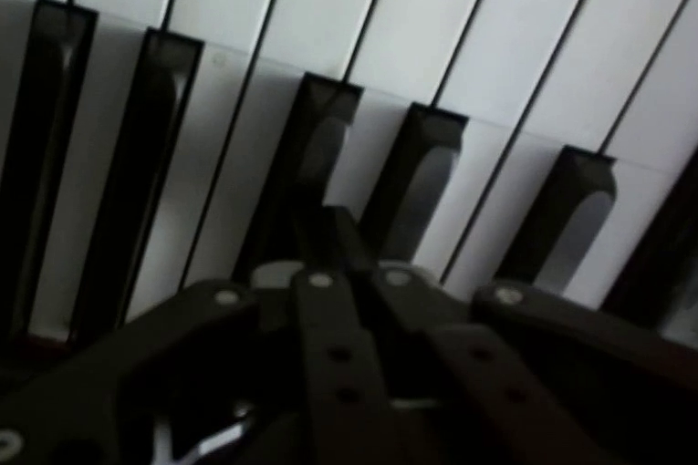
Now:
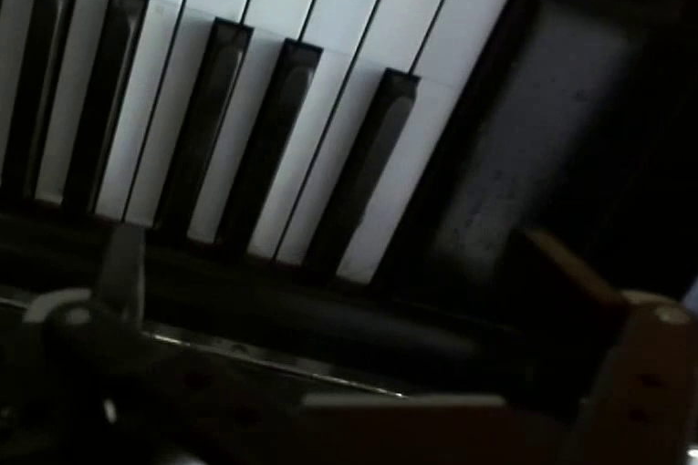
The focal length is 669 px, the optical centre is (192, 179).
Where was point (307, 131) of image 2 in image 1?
[437, 238]
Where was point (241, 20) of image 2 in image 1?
[344, 76]
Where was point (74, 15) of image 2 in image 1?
[88, 71]
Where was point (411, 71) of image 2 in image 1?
[602, 150]
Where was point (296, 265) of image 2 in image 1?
hidden
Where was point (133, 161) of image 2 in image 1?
[174, 281]
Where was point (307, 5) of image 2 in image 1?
[449, 52]
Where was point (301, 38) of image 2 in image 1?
[436, 103]
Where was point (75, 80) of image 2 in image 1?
[89, 166]
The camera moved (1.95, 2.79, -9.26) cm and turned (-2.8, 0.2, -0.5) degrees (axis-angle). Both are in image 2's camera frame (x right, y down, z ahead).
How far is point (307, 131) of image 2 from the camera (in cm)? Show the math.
In image 1: (437, 238)
Lens distortion: small
Without the rotation = (437, 238) rotated by (2.8, -0.2, 0.5) degrees = (433, 207)
Parallax in x = 433 - 307 = 126 px
Pixels from centre = 433 - 192 = 241 px
Depth = (focal length * move right - pixels from centre * move ahead) / parallax = (669 * 1.95 - 241 * (-9.26)) / 126 = (1304.55 - (-2231.66)) / 126 = 3536.21 / 126 = 28.1 cm
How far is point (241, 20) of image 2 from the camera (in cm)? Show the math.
In image 1: (344, 76)
Lens distortion: small
Without the rotation = (344, 76) rotated by (2.8, -0.2, 0.5) degrees = (344, 44)
Parallax in x = 344 - 241 = 103 px
Pixels from centre = 344 - 192 = 152 px
Depth = (focal length * move right - pixels from centre * move ahead) / parallax = (669 * 1.95 - 152 * (-9.26)) / 103 = (1304.55 - (-1407.52)) / 103 = 2712.07 / 103 = 26.3 cm
